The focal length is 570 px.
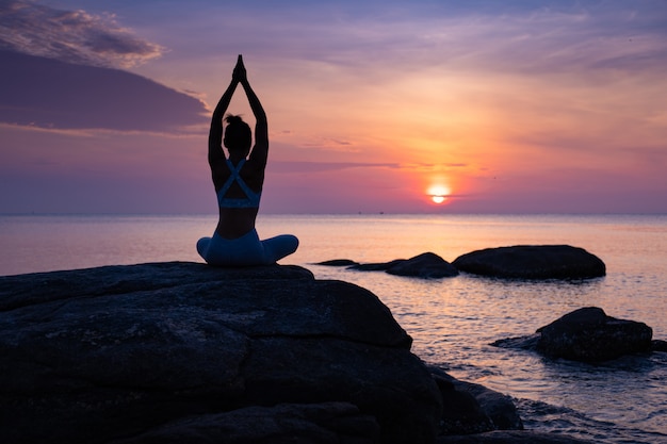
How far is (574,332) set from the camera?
1575 centimetres

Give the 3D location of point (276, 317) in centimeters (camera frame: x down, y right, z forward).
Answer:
(115, -68, 679)

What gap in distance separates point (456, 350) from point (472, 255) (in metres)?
24.0

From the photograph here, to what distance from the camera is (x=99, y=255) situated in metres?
52.8

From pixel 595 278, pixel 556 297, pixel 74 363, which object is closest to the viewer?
pixel 74 363

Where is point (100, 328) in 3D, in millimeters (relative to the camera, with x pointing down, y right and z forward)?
(1080, -2360, 5742)

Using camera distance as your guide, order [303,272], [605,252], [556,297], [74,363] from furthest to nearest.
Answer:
[605,252]
[556,297]
[303,272]
[74,363]

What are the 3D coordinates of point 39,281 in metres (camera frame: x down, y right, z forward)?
(0.79, -3.89, 7.51)

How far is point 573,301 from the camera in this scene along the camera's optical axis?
26.6 metres

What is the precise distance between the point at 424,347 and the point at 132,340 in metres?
12.8

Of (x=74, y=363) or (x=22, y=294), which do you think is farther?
(x=22, y=294)

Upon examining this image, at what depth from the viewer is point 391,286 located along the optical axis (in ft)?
103

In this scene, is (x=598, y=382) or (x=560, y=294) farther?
(x=560, y=294)

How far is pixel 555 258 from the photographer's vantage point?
121 ft

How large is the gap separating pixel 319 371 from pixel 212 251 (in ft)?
10.0

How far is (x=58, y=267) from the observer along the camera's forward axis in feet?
137

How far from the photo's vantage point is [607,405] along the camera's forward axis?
39.3 ft

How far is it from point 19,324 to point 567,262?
36090 millimetres

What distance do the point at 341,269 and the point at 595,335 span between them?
88.8ft

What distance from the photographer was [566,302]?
26266mm

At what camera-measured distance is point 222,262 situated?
858 centimetres

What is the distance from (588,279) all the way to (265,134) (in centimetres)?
3251

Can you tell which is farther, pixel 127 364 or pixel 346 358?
pixel 346 358
